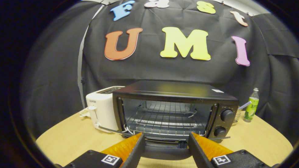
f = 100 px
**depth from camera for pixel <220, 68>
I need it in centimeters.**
That's 51.4 centimeters.

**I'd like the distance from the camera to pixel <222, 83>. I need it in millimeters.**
The camera is 513 millimeters from pixel <222, 83>.

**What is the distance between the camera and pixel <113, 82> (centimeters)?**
Roughly 64.6 centimeters.

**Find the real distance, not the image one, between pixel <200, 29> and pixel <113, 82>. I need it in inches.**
roughly 29.7 inches

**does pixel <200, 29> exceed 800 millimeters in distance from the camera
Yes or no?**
No.

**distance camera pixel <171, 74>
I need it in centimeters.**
Maybe 58.2 centimeters.

